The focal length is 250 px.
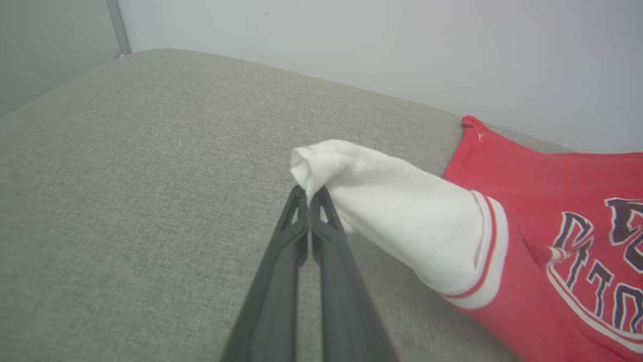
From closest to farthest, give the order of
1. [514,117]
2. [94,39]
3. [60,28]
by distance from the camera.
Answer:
[60,28] < [94,39] < [514,117]

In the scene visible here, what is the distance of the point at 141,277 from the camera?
0.148m

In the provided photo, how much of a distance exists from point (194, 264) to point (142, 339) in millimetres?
46

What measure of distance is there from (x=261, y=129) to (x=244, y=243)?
0.131 metres

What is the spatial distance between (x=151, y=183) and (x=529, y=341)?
0.909ft

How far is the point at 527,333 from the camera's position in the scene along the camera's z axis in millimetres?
135

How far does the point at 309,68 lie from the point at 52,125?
0.466 m

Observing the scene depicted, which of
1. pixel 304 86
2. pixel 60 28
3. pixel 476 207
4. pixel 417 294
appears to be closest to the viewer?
pixel 476 207

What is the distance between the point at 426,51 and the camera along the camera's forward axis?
1.708 feet

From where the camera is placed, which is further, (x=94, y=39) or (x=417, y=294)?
(x=94, y=39)

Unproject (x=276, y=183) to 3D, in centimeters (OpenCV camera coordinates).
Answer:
(-3.8, 0.9, 21.4)

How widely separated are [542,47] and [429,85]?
230 millimetres

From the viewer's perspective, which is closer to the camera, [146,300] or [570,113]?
[146,300]

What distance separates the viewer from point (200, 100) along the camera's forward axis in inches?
11.25

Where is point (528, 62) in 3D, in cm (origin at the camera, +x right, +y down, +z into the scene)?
(44.7, -23.9, 50.8)

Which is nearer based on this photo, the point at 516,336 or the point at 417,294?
the point at 516,336

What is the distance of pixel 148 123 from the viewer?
241 millimetres

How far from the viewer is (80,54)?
480mm

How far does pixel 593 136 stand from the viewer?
1.952 feet

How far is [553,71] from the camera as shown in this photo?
0.512 m

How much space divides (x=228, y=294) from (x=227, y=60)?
37.5cm

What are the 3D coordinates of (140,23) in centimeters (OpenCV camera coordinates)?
(-41.9, -34.9, 55.3)

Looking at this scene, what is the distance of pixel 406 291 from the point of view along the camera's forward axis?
17.2cm
